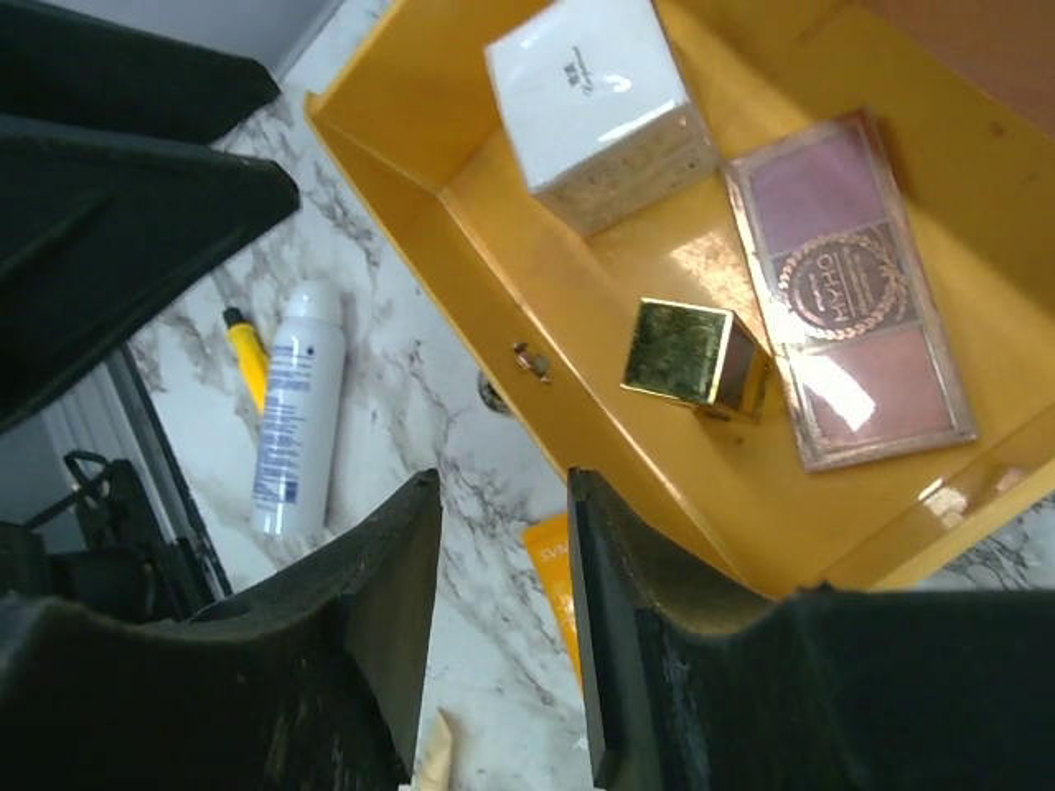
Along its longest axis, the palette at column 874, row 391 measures 104 mm.
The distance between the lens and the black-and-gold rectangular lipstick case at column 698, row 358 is 154 mm.
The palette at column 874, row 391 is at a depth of 188 mm.
